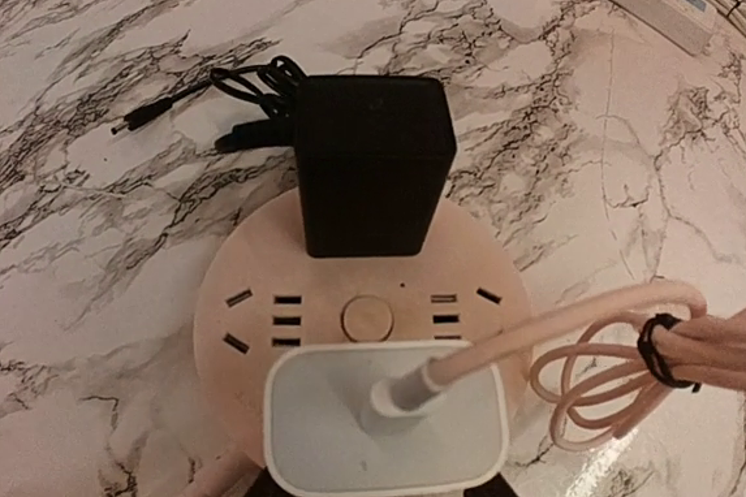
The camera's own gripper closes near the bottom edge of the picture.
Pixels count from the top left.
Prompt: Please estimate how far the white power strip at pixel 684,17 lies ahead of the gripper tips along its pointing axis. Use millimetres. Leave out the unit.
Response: 246

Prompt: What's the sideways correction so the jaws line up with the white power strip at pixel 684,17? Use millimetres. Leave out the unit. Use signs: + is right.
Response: 241

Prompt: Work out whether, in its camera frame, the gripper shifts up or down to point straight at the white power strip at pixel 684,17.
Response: up

